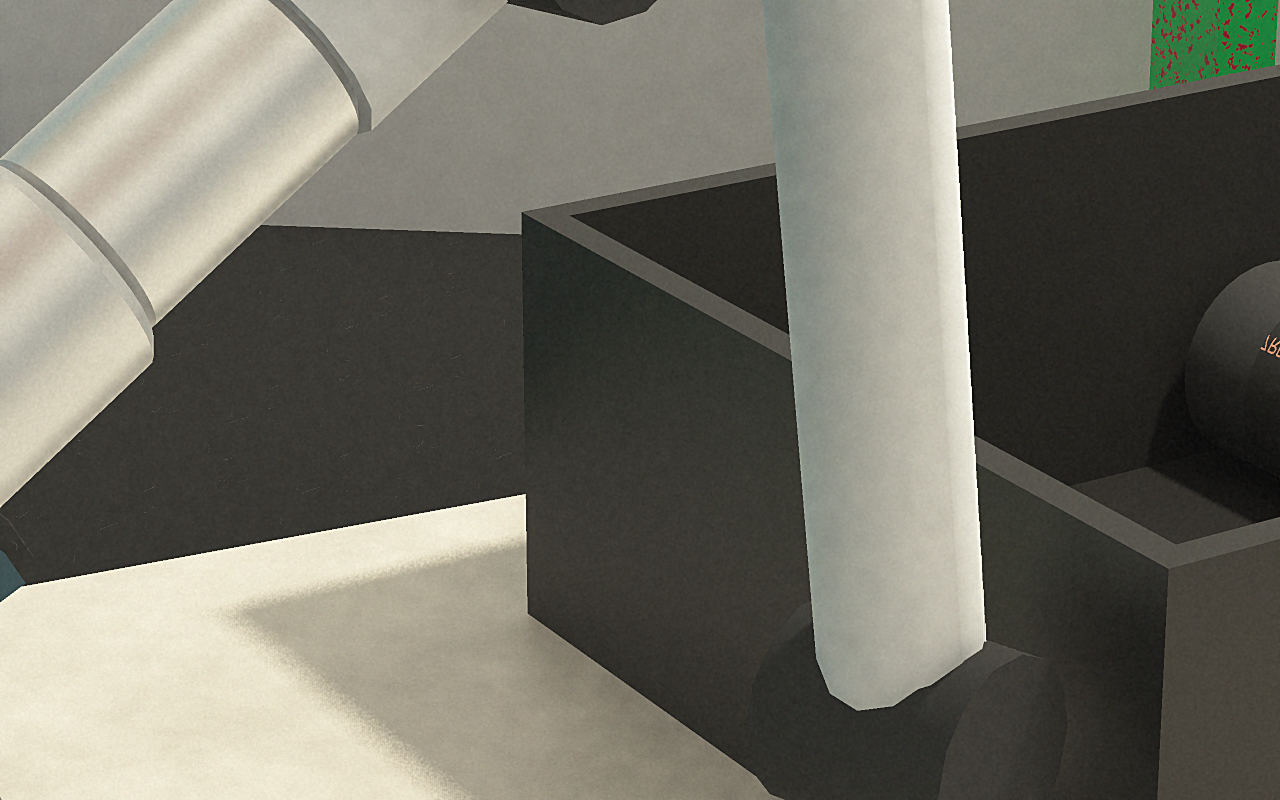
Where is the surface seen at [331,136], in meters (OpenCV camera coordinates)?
(-0.069, -0.059, 0.882)

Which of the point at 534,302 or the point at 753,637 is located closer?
the point at 753,637

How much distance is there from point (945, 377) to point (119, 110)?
37.6cm

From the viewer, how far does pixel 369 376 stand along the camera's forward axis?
3.760 metres

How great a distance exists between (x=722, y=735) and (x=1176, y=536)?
27.4 centimetres

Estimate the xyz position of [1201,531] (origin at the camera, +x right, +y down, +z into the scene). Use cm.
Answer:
(23.5, 5.5, 165.9)

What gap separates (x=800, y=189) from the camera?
1.148 meters

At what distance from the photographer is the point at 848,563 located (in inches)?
47.19

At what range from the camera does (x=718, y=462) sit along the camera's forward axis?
1.436m

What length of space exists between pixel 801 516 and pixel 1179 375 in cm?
37.4

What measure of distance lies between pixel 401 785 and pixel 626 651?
4.69 inches

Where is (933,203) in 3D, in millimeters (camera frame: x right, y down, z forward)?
(85, -57, 1146)

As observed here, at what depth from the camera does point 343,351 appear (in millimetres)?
3823

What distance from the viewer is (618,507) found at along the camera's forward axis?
150.8 centimetres

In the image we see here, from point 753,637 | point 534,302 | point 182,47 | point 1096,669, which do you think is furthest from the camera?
point 534,302

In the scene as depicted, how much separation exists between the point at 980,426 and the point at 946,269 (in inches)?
20.21

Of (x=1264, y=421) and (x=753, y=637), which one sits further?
(x=1264, y=421)

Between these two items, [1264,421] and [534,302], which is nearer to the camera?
[534,302]

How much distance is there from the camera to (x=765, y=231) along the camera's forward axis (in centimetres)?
157.7

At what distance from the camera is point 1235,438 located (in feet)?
5.546

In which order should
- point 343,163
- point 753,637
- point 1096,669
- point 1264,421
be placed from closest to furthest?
1. point 1096,669
2. point 753,637
3. point 1264,421
4. point 343,163

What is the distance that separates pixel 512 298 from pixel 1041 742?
2737 mm

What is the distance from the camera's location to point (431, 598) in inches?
63.23
